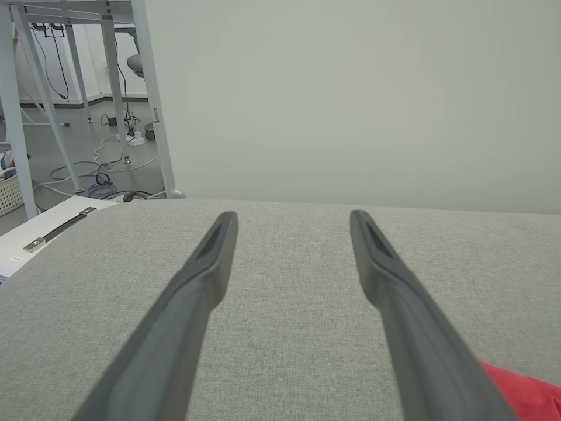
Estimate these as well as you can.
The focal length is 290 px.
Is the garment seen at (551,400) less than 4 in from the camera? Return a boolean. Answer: false
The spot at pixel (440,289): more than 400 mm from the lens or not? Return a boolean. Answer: false
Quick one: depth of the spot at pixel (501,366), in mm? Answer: 235 mm
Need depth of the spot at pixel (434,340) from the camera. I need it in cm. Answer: 6 cm
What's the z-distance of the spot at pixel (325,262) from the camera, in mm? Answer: 342 mm
